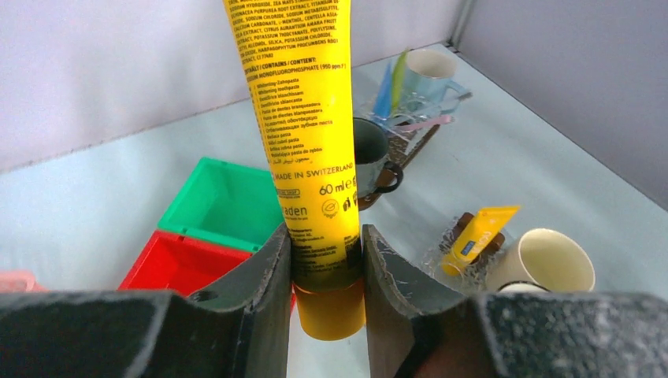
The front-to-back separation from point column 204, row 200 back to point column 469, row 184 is 0.10 metres.
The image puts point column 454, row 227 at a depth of 0.45 metres.
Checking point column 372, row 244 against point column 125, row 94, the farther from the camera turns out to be point column 125, row 94.
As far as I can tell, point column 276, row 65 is 0.10 metres from the camera.
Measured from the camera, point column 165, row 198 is 0.53 metres away.
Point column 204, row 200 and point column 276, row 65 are 0.42 metres apart.
